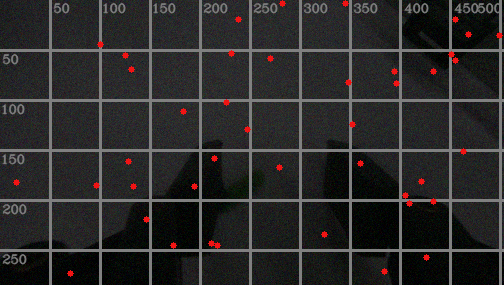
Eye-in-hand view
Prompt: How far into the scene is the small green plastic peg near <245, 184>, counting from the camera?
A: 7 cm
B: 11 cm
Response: B

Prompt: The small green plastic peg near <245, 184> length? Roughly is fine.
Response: 2 cm.

